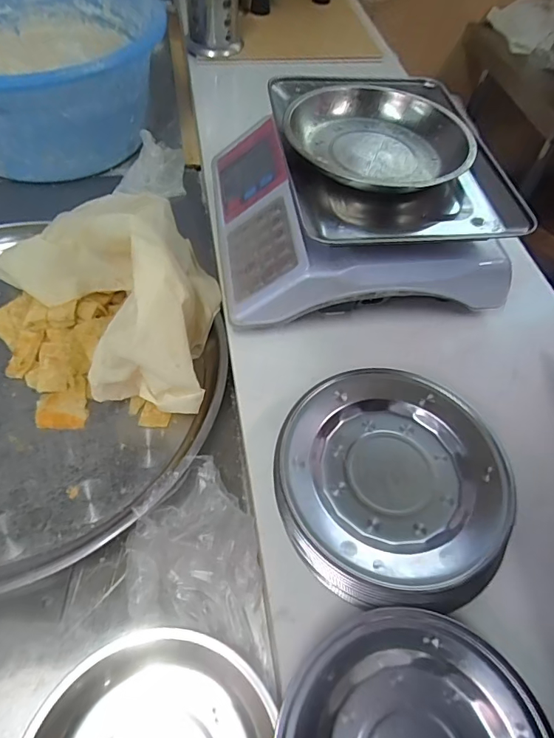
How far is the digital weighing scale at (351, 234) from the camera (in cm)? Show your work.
Edges: (214, 211), (531, 211)
True span: about 38.6 cm
Span in pixels = 531 - 214 = 317 px
Focal length: about 460 px
Depth = focal length * true span / span in pixels = 460 * 38.6 / 317 = 56.0 cm
